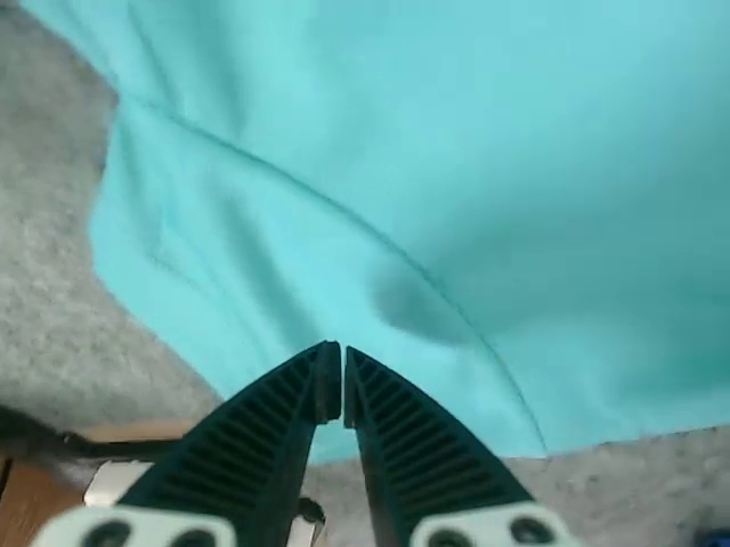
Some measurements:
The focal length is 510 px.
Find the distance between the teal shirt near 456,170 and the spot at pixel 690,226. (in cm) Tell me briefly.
Between the teal shirt near 456,170 and the spot at pixel 690,226, the distance is 5.8 cm.
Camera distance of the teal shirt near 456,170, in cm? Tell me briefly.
Looking through the camera, the teal shirt near 456,170 is about 12.2 cm away.
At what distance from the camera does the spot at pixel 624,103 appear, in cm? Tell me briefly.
From where the picture was taken, the spot at pixel 624,103 is about 10.8 cm away.
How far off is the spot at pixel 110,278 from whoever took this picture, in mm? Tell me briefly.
From where the picture was taken, the spot at pixel 110,278 is about 159 mm away.
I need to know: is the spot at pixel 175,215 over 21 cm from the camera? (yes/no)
No
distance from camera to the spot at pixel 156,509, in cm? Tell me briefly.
The spot at pixel 156,509 sits 7.7 cm from the camera.
